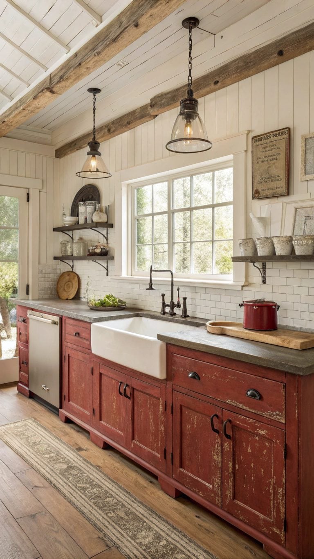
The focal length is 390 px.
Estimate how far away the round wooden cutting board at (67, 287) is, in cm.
487.1
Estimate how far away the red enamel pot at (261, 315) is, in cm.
234.6
